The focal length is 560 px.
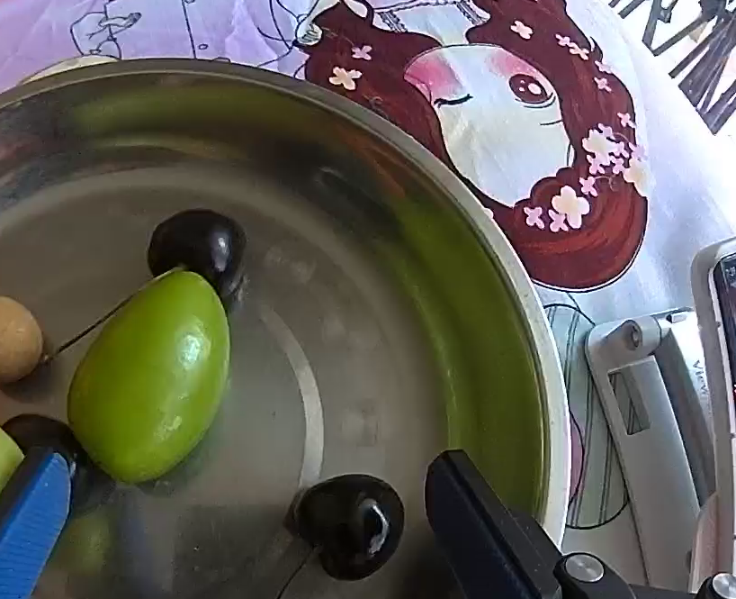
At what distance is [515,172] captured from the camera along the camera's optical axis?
8.11 inches

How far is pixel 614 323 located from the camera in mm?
192

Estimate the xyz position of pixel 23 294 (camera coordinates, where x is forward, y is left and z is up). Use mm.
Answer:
(152, 109, 2)

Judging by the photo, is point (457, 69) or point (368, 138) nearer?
point (368, 138)

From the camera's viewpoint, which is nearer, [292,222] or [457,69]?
[292,222]

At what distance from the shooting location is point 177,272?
14.0cm

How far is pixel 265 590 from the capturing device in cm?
13.2

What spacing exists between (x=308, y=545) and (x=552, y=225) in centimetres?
13.9

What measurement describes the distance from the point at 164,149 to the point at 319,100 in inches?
2.24

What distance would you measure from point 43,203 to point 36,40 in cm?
10.5

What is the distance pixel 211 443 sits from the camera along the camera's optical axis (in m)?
0.147

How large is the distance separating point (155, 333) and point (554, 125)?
0.185 m

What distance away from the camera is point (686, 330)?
0.176 metres

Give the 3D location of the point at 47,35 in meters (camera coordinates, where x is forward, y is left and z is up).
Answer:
(0.206, 0.143, 0.127)

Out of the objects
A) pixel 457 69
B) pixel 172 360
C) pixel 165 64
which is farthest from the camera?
pixel 457 69

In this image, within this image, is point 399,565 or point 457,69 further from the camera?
point 457,69

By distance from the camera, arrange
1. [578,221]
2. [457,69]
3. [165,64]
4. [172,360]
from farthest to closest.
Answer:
[457,69] → [578,221] → [165,64] → [172,360]

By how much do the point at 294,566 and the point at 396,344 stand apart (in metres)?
0.071

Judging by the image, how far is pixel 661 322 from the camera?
17.6 cm

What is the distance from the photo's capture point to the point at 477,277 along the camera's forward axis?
15.6 cm

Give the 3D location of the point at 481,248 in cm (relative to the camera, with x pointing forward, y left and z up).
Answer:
(15.5, -3.3, 1.4)

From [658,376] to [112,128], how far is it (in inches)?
8.36

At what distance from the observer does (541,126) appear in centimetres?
22.1
